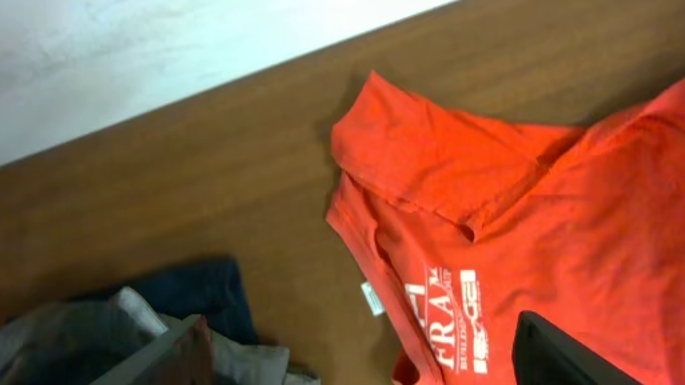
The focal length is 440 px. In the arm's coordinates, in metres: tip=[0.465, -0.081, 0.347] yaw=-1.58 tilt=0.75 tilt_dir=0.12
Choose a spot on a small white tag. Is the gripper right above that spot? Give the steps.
Small white tag: pixel (378, 309)
Where the gripper would land: (404, 314)
Offset right in the image ~ -0.026 m
Offset up in the image ~ 0.006 m
Image right, in the arm's axes = (cos(yaw), sin(yaw)) = (cos(-1.58), sin(-1.58)) = (-0.009, -1.000)
Image up, in the arm's axes = (-sin(yaw), cos(yaw)) = (1.000, -0.009)
Move = offset right * image right + offset up * image up = -0.026 * (-0.009, -1.000) + 0.006 * (1.000, -0.009) = (0.006, 0.026) m
Target = tip + move = (0.465, -0.081) + (0.006, 0.026) = (0.471, -0.055) m
Length of the move = sqrt(0.006**2 + 0.026**2) = 0.027 m
Lined up (within 0.02 m)? 0.027 >= 0.02, so no
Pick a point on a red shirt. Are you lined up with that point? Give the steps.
Red shirt: pixel (609, 226)
Where the gripper would land: (404, 314)
Offset right in the image ~ 0.205 m
Offset up in the image ~ 0.087 m
Image right, in the arm's axes = (cos(yaw), sin(yaw)) = (cos(-1.58), sin(-1.58)) = (-0.009, -1.000)
Image up, in the arm's axes = (-sin(yaw), cos(yaw)) = (1.000, -0.009)
Move = offset right * image right + offset up * image up = 0.205 * (-0.009, -1.000) + 0.087 * (1.000, -0.009) = (0.085, -0.206) m
Target = tip + move = (0.465, -0.081) + (0.085, -0.206) = (0.550, -0.287) m
Length of the move = sqrt(0.085**2 + (-0.206)**2) = 0.223 m
Lined up (within 0.02 m)? 0.223 >= 0.02, so no
